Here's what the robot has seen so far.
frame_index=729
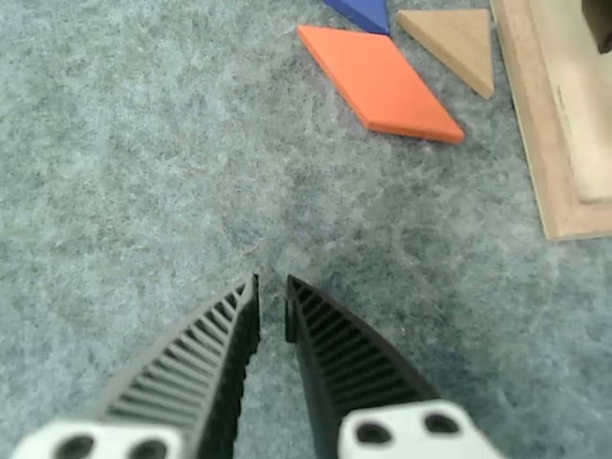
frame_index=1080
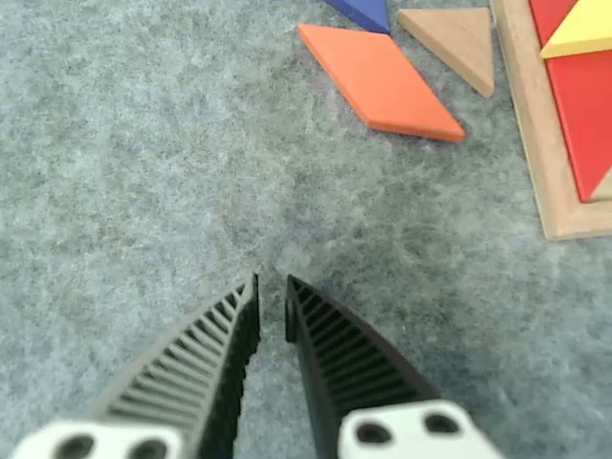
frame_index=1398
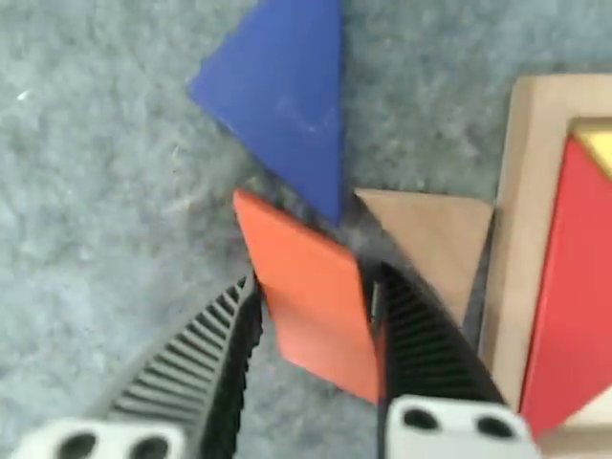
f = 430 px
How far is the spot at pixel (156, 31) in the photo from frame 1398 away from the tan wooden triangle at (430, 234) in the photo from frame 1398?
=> Around 8.2 cm.
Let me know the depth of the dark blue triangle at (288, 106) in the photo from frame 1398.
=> Around 9.7 cm.
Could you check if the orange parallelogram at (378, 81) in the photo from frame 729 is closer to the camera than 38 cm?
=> Yes.
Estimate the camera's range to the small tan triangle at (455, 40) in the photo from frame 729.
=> Around 16.0 cm.
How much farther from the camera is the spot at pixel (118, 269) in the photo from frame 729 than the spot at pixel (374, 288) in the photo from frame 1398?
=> 3.5 cm.
